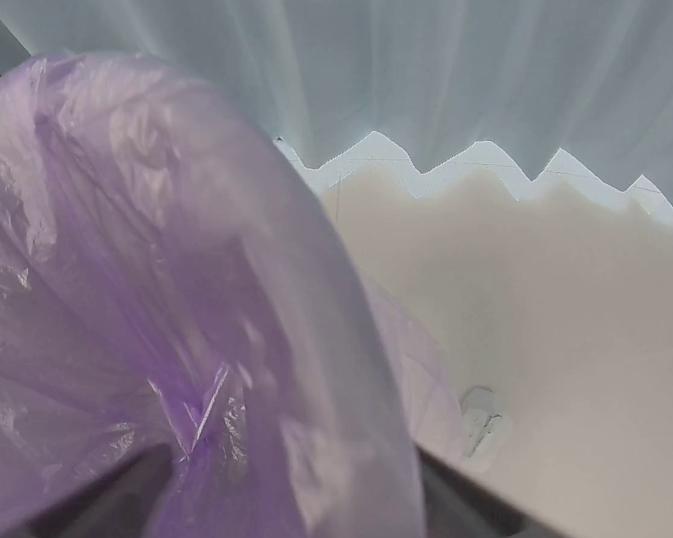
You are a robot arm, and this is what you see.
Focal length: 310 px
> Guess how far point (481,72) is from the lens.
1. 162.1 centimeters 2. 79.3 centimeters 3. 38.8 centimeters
3. 38.8 centimeters
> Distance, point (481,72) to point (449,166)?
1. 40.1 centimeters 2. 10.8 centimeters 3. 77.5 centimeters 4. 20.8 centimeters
4. 20.8 centimeters
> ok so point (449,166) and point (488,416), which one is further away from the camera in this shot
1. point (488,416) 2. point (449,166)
2. point (449,166)
